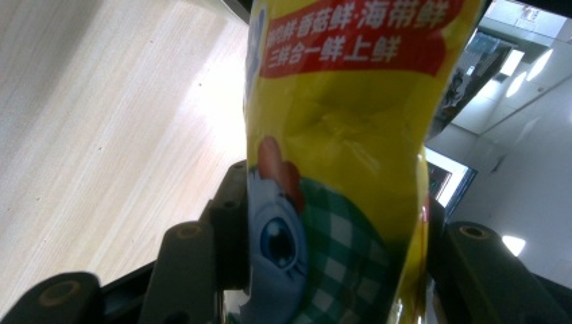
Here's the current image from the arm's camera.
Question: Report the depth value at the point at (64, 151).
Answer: ~18.2 centimetres

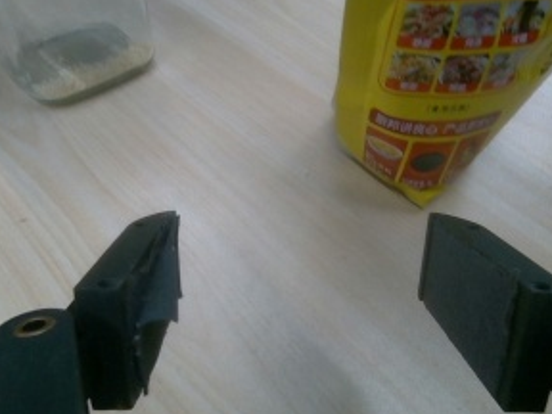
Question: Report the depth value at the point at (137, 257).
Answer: ~7.5 centimetres

